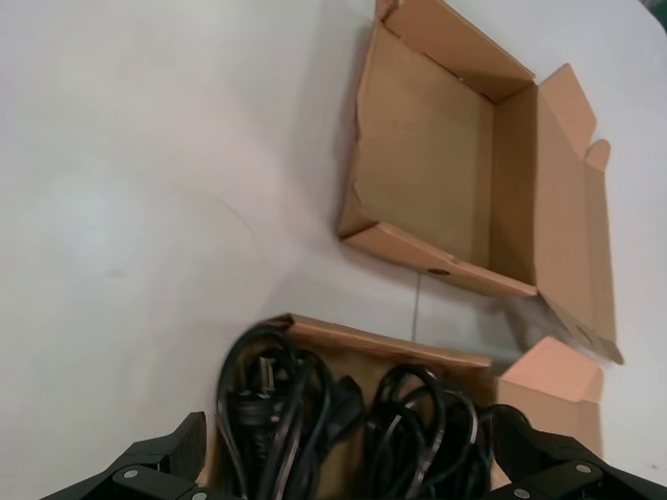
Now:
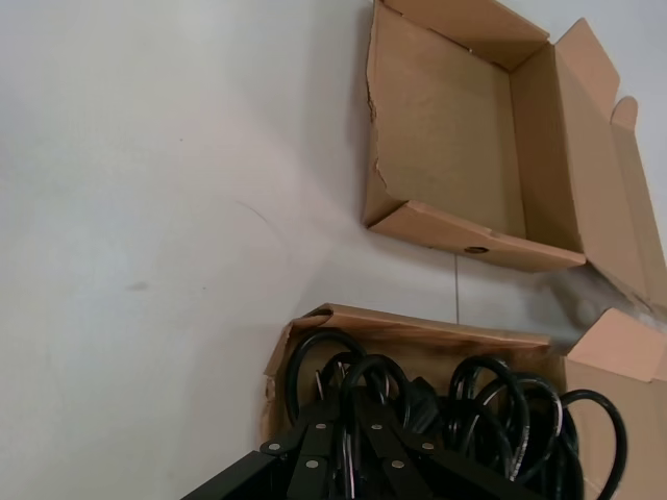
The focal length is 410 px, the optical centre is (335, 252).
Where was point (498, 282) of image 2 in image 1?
[456, 303]
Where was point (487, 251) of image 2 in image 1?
[448, 274]
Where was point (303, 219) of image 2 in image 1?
[281, 225]
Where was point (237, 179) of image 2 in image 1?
[222, 181]
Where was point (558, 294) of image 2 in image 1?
[510, 319]
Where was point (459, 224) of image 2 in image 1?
[423, 248]
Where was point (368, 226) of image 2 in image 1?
[341, 238]
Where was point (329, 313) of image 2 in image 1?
[291, 321]
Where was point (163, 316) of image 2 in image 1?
[138, 304]
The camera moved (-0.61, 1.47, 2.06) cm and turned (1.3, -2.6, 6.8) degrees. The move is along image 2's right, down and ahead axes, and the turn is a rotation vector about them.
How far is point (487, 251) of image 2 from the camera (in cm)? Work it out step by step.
In image 1: (448, 274)
Lens distortion: small
Without the rotation = (448, 274) rotated by (-1.3, 2.6, -6.8) degrees = (471, 269)
Shift in y = 269 - 251 = 18 px
Pixels from centre = 269 - 252 = 17 px
Depth = (focal length · move down - pixels from centre · move ahead) / shift = (410 · 1.47 - 17 · 2.06) / 18 = (602.7 - 35.02) / 18 = 567.68 / 18 = 31.5 cm
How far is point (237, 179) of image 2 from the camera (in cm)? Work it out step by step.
In image 1: (222, 181)
Lens distortion: small
Without the rotation = (222, 181) rotated by (-1.3, 2.6, -6.8) degrees = (235, 204)
Shift in y = 204 - 179 = 25 px
Pixels from centre = 204 - 252 = -48 px
Depth = (focal length · move down - pixels from centre · move ahead) / shift = (410 · 1.47 - (-48) · 2.06) / 25 = (602.7 - (-98.88)) / 25 = 701.58 / 25 = 28.1 cm
